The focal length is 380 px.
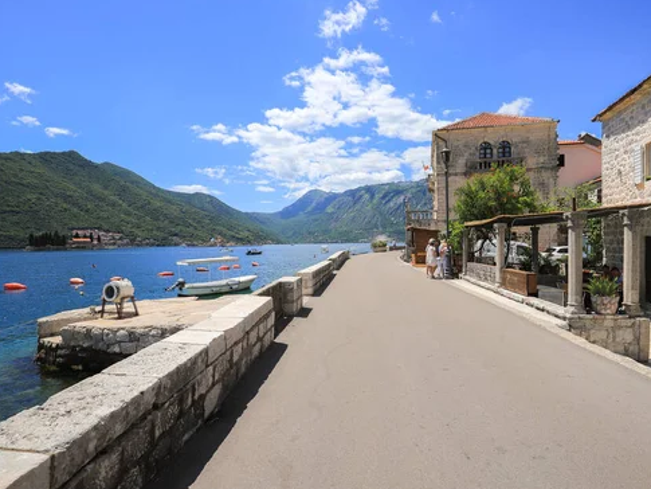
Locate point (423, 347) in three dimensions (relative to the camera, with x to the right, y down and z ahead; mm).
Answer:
(1664, 1729, 6265)

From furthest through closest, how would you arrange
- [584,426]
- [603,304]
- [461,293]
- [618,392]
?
[461,293], [603,304], [618,392], [584,426]

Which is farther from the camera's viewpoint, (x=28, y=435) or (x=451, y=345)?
(x=451, y=345)

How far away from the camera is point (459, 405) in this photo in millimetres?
3984

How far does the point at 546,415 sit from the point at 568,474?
41.6 inches

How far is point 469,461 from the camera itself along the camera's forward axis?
2933 mm

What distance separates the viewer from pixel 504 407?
12.7ft

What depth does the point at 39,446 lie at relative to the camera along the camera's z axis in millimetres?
2015

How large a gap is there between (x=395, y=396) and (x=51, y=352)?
10233mm

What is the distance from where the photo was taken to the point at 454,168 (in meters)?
28.9

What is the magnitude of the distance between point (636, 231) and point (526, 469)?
35.5 feet

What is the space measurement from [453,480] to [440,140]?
2935cm

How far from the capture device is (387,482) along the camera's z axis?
2719mm

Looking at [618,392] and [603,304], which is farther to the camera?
[603,304]

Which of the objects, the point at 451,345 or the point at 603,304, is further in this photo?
the point at 603,304

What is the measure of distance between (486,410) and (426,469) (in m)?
1.33

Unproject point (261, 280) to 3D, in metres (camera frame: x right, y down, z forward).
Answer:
(-7.25, 4.11, 44.29)

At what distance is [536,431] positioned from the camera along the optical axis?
3364mm

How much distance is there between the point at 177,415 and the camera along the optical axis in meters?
3.26

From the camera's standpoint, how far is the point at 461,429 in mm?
3451

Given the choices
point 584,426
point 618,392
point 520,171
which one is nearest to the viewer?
point 584,426

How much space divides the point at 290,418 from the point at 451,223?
19.3 metres

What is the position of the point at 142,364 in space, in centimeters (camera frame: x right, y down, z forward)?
(-153, 102, 331)
